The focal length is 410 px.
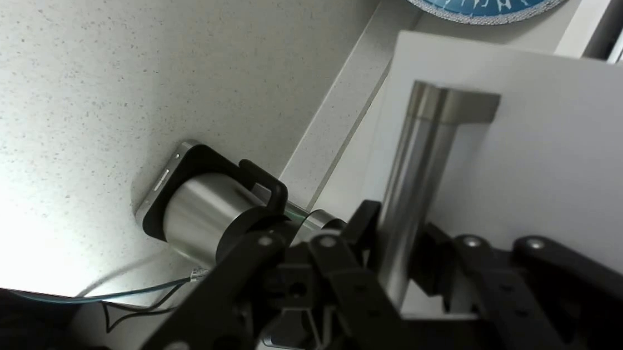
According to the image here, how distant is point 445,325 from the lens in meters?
0.094

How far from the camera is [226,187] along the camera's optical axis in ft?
2.154

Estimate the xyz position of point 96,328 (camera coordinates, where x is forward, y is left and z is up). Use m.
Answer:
(1.000, 0.534, -0.382)

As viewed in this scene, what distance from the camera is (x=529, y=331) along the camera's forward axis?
82mm

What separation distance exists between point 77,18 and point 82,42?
0.029 metres

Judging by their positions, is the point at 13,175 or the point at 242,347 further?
the point at 13,175

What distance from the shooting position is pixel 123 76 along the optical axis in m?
0.575

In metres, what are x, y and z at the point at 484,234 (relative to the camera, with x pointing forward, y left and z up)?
(0.145, -0.061, -0.021)

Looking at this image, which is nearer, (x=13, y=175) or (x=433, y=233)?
(x=433, y=233)

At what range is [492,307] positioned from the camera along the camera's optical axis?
0.091m

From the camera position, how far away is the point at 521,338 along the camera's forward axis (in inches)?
3.11

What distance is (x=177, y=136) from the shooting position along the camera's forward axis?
0.670m

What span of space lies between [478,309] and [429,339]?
16mm

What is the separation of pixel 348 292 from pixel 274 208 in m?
0.521

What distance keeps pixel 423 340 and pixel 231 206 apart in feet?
1.809

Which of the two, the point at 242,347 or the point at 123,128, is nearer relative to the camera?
the point at 242,347

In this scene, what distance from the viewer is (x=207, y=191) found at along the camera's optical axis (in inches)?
25.56

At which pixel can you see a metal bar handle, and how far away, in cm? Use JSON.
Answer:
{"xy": [419, 153], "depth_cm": 13.0}
